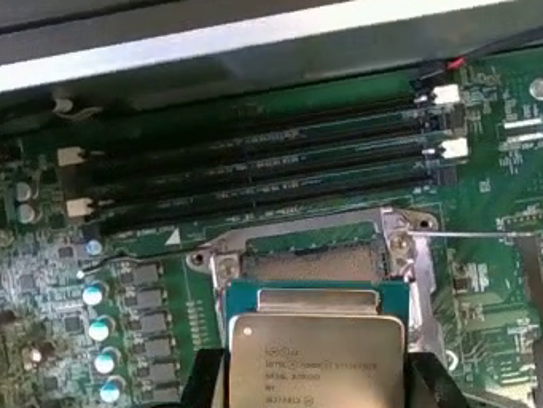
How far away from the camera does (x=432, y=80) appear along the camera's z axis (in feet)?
0.793

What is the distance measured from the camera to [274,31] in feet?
0.346

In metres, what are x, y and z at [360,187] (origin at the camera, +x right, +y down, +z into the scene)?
(0.036, -0.007, 0.254)

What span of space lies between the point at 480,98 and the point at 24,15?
0.193 m

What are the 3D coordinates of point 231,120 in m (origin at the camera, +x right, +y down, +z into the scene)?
(-0.016, -0.034, 0.257)

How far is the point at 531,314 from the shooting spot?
10.09 inches

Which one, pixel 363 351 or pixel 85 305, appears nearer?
pixel 363 351

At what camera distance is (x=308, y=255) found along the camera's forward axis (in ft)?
0.842

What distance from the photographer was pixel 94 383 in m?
0.271

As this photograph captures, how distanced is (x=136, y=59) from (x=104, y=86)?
123 millimetres

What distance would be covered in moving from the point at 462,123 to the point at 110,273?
0.156m

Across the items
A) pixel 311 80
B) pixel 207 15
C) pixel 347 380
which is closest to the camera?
pixel 207 15

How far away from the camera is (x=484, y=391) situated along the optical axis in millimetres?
259

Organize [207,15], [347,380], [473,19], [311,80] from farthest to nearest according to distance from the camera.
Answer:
[311,80], [473,19], [347,380], [207,15]

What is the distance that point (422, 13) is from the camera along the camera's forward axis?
0.104m

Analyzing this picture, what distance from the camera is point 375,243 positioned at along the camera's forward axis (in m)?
0.255

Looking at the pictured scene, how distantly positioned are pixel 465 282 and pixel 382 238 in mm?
39

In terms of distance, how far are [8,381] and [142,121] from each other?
0.421 ft

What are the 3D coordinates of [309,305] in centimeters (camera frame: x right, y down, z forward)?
(0.9, 2.3, 14.5)

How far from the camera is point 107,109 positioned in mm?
259

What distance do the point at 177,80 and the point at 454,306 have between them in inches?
5.64

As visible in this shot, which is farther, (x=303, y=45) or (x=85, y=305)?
(x=85, y=305)
